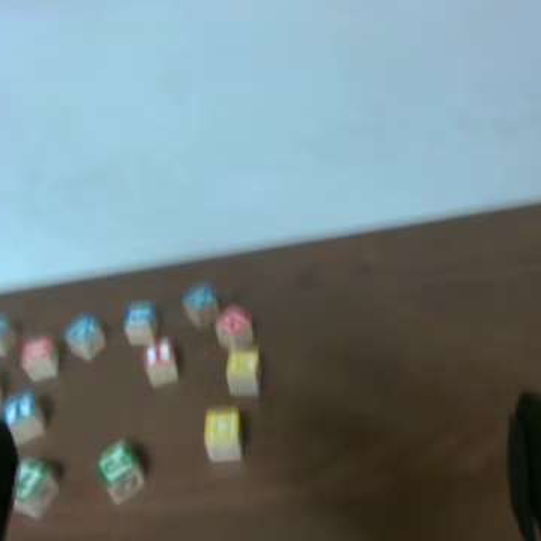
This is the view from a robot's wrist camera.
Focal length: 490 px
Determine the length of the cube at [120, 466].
4.6 centimetres or so.
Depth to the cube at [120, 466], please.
I'd say 42.2 centimetres.
